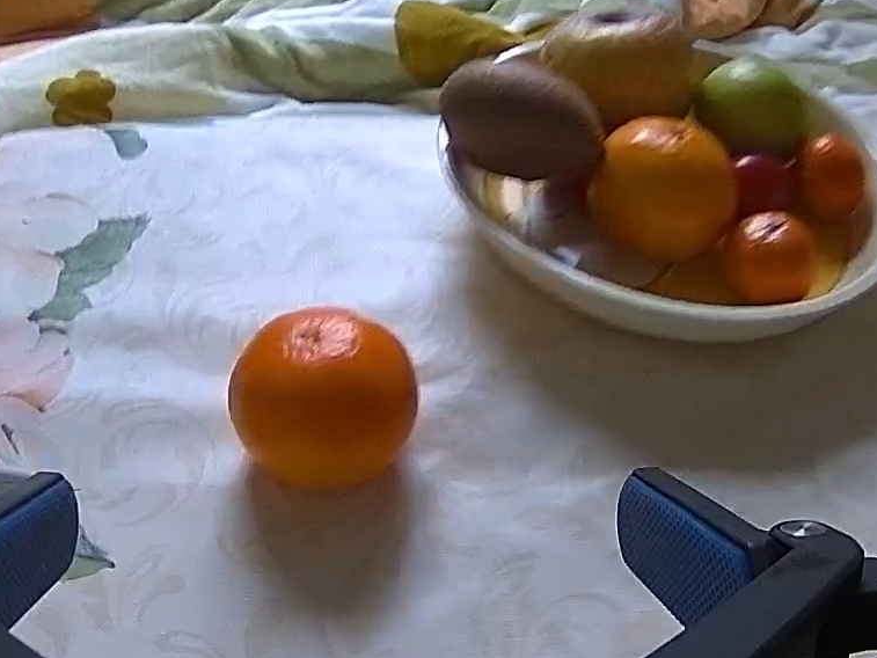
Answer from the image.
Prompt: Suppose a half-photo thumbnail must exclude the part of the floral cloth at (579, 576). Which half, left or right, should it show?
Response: left

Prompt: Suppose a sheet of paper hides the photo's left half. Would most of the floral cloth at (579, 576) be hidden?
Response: no

